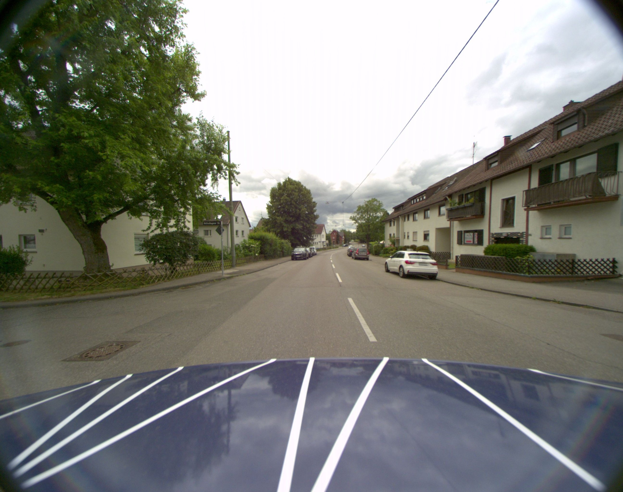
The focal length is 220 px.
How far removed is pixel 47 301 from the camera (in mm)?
7120

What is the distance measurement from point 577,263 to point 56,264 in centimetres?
2752

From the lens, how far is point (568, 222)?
10.9 meters

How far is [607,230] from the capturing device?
926cm

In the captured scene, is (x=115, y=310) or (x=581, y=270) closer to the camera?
(x=115, y=310)

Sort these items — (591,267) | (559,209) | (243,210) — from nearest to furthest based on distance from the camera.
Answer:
(591,267) → (559,209) → (243,210)

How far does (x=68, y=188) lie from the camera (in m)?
8.33

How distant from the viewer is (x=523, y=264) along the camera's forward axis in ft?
37.0

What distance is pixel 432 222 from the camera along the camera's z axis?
83.9ft

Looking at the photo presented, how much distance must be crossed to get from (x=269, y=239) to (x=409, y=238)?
2109 cm

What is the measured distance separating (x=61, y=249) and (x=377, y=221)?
173 ft

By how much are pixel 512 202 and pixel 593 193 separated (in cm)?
694

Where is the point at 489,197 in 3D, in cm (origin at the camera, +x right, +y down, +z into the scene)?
(1314, -379, 1624)

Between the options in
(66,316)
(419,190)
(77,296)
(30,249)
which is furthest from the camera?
(419,190)

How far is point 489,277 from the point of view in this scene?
992 cm

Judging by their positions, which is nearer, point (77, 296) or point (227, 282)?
point (77, 296)

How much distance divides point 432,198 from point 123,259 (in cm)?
2892

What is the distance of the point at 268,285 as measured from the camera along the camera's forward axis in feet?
32.0

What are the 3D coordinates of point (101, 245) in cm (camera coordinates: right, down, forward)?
(-952, -13, 987)

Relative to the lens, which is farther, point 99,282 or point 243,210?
point 243,210

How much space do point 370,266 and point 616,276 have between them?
32.9 feet

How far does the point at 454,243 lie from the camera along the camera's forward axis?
2100 cm

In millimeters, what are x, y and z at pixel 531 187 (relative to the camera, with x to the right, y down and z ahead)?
(11963, -3342, 11949)
